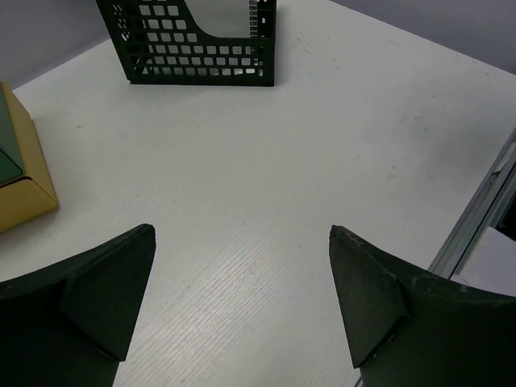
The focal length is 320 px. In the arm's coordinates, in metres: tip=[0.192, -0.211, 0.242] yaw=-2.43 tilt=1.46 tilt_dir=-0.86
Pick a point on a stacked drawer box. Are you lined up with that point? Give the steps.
Stacked drawer box: at (20, 172)
Where the gripper would land if lowered vertically: (245, 329)
Offset right in the picture ≈ -0.263 m
Offset up in the picture ≈ 0.151 m
Picture right, in the arm's axes = (cos(yaw), sin(yaw)) = (cos(-2.43), sin(-2.43)) = (-0.757, -0.653)
Picture up, in the arm's axes = (-sin(yaw), cos(yaw)) = (0.653, -0.757)
Move = offset right * picture right + offset up * picture up = -0.263 * (-0.757, -0.653) + 0.151 * (0.653, -0.757) = (0.298, 0.057) m
New position = tip + move = (0.192, -0.211) + (0.298, 0.057) = (0.490, -0.154) m
Length of the move = sqrt(0.298^2 + 0.057^2) = 0.303 m
Lined up (within 0.02 m)? 0.303 >= 0.02, so no
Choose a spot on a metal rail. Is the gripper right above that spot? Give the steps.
Metal rail: at (476, 226)
Where the gripper would land if lowered vertically: (245, 329)
Offset right in the picture ≈ 0.298 m
Offset up in the picture ≈ 0.123 m
Picture right, in the arm's axes = (cos(yaw), sin(yaw)) = (cos(-2.43), sin(-2.43)) = (-0.757, -0.653)
Picture up, in the arm's axes = (-sin(yaw), cos(yaw)) = (0.653, -0.757)
Move = offset right * picture right + offset up * picture up = 0.298 * (-0.757, -0.653) + 0.123 * (0.653, -0.757) = (-0.145, -0.288) m
New position = tip + move = (0.192, -0.211) + (-0.145, -0.288) = (0.047, -0.499) m
Length of the move = sqrt((-0.145)^2 + (-0.288)^2) = 0.322 m
Lined up (within 0.02 m)? 0.322 >= 0.02, so no
